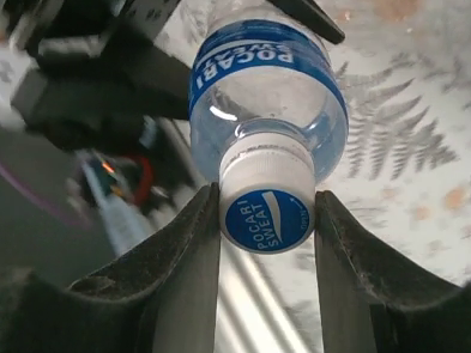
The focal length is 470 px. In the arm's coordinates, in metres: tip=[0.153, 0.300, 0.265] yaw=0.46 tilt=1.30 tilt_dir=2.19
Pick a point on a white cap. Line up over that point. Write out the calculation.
White cap: pixel (266, 168)
Spot straight below the gripper: (270, 197)
Offset right in the picture ≈ 0.006 m
Offset up in the picture ≈ 0.005 m
Picture right, in the arm's axes = (cos(yaw), sin(yaw)) = (cos(0.46), sin(0.46)) = (0.896, 0.444)
Picture up, in the arm's axes = (-sin(yaw), cos(yaw)) = (-0.444, 0.896)
Move = offset right * picture right + offset up * picture up = 0.006 * (0.896, 0.444) + 0.005 * (-0.444, 0.896) = (0.003, 0.007) m
Goal = tip + move = (0.153, 0.300) + (0.003, 0.007) = (0.156, 0.307) m
Distance to move = sqrt(0.003^2 + 0.007^2) = 0.008 m
Already lined up (within 0.02 m)? 0.008 < 0.02, so yes
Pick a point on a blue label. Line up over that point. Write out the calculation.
Blue label: pixel (269, 221)
Spot straight below the gripper: (270, 197)
Offset right in the picture ≈ 0.017 m
Offset up in the picture ≈ -0.015 m
Picture right, in the arm's axes = (cos(yaw), sin(yaw)) = (cos(0.46), sin(0.46)) = (0.896, 0.444)
Picture up, in the arm's axes = (-sin(yaw), cos(yaw)) = (-0.444, 0.896)
Move = offset right * picture right + offset up * picture up = 0.017 * (0.896, 0.444) + (-0.015) * (-0.444, 0.896) = (0.022, -0.006) m
Goal = tip + move = (0.153, 0.300) + (0.022, -0.006) = (0.175, 0.294) m
Distance to move = sqrt(0.022^2 + (-0.006)^2) = 0.023 m
Already lined up (within 0.02 m)? 0.023 >= 0.02, so no
